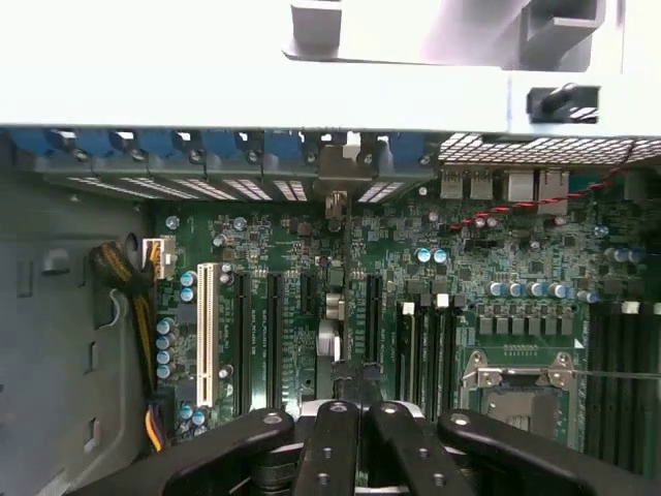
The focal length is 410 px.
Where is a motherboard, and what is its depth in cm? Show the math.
Position in the image: (478, 315)
Edge pixels: (157, 307), (625, 320)
Size in the image = sqrt((625 - 157)**2 + (320 - 307)**2) = 468 px
True size ~ 29.6 cm
Depth = focal length * true size / size in the image = 410 * 29.6 / 468 = 25.9 cm
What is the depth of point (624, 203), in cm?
25.8
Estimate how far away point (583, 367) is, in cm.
26.0
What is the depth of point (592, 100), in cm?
10.6
